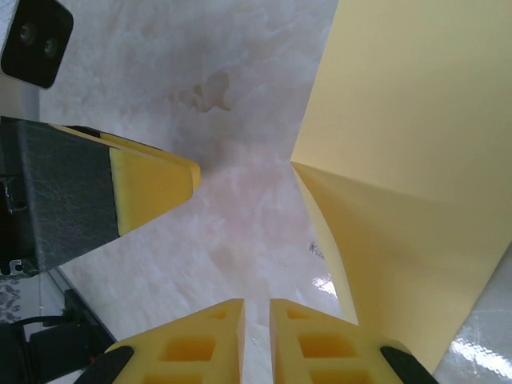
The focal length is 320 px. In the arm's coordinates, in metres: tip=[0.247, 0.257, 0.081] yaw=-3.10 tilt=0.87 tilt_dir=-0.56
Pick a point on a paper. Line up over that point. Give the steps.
Paper: at (402, 156)
Spot straight below the gripper: (366, 270)
Error right in the picture ≈ 0.017 m
Error up in the picture ≈ 0.051 m
Picture right, in the arm's axes = (cos(yaw), sin(yaw)) = (cos(-3.10), sin(-3.10)) = (-0.999, -0.042)
Picture up, in the arm's axes = (-sin(yaw), cos(yaw)) = (0.042, -0.999)
Move = error right · picture right + error up · picture up = 0.017 · (-0.999, -0.042) + 0.051 · (0.042, -0.999) = (-0.015, -0.052) m
New position = tip + move = (0.247, 0.257) + (-0.015, -0.052) = (0.232, 0.205) m
Length of the move = √((-0.015)² + (-0.052)²) = 0.054 m
Lined up before the move (within 0.02 m)? 0.054 ≥ 0.02, so no
